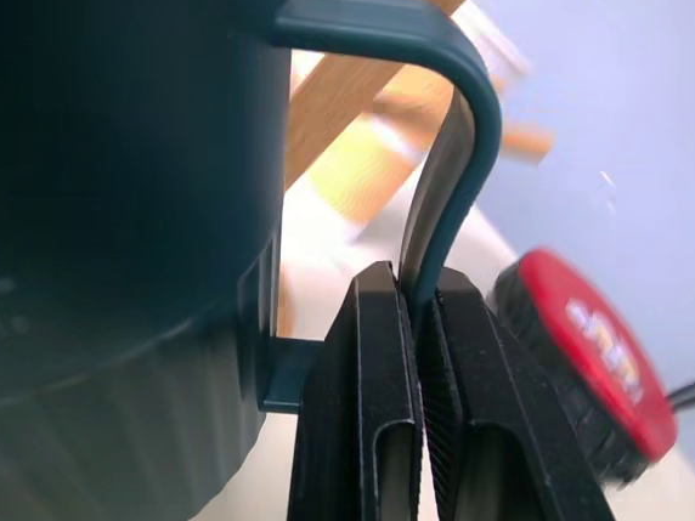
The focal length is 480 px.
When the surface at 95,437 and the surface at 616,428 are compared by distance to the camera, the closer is the surface at 95,437.
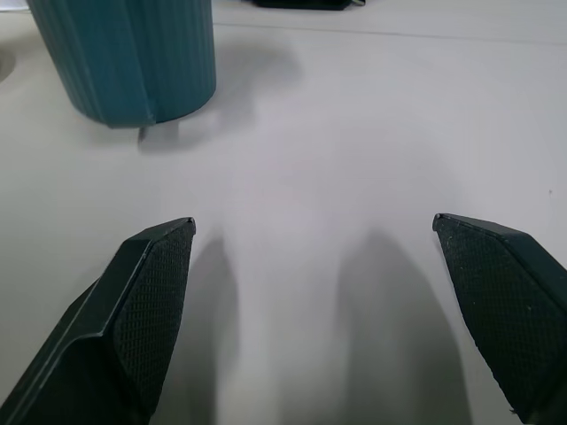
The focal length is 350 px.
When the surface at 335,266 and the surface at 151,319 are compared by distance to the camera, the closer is the surface at 151,319.
